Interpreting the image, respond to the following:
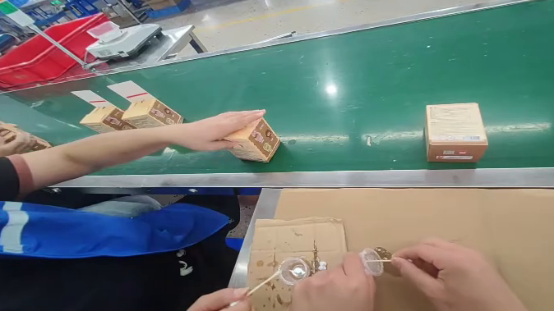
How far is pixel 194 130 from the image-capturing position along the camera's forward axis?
1.521 feet

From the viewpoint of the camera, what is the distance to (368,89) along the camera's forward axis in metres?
0.557

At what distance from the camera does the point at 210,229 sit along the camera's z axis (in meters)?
0.705

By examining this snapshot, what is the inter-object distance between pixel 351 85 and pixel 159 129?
42.1 cm

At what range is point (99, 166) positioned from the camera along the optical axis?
20.61 inches

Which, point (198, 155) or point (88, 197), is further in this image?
point (88, 197)

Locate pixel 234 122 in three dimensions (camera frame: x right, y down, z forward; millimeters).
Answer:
(-68, -75, 458)

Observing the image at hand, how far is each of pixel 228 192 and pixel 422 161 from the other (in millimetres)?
528

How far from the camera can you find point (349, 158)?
465mm

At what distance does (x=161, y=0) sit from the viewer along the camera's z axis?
3.751 metres

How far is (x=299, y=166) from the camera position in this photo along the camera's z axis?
49.5cm

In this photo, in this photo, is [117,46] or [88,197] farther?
[117,46]

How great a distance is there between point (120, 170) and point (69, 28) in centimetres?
153.2

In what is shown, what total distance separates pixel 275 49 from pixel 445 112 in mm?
597

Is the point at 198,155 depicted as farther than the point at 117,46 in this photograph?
No

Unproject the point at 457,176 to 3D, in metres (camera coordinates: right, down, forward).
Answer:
(0.281, 0.043, 0.377)

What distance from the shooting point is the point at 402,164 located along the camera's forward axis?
422mm

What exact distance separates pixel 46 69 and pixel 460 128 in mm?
1780

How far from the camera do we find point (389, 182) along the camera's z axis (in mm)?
410

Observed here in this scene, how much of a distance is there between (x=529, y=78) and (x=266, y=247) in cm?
61.8

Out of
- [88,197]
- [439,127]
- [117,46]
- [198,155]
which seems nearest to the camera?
[439,127]

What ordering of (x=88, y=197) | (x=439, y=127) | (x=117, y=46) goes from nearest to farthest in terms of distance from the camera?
1. (x=439, y=127)
2. (x=88, y=197)
3. (x=117, y=46)

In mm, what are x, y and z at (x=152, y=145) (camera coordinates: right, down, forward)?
(-214, -24, 488)
